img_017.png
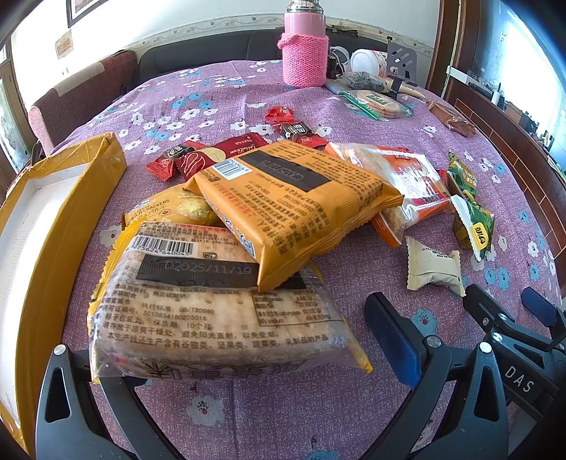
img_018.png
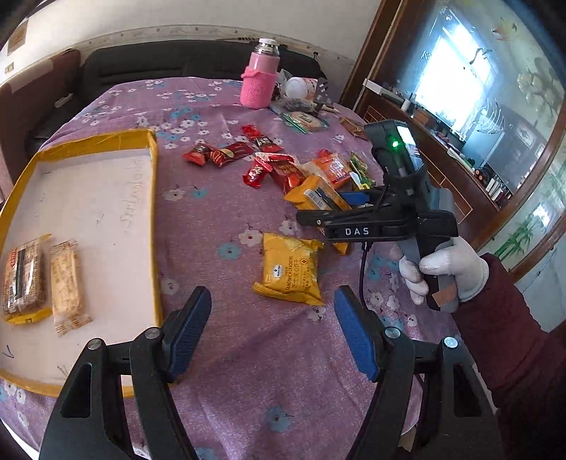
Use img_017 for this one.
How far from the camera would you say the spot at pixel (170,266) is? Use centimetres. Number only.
7.0
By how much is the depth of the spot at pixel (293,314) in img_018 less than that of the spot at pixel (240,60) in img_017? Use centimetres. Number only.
83.6
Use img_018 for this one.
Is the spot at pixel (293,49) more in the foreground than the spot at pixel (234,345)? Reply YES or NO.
NO
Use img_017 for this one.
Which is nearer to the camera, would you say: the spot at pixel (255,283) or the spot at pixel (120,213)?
spot at pixel (255,283)
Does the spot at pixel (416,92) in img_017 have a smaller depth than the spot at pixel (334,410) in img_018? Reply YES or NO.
NO
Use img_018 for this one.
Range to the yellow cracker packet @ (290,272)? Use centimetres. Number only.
19.1
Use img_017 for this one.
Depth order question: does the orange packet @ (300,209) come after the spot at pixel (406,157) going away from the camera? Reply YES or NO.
NO
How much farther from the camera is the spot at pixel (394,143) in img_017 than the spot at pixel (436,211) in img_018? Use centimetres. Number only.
6.6
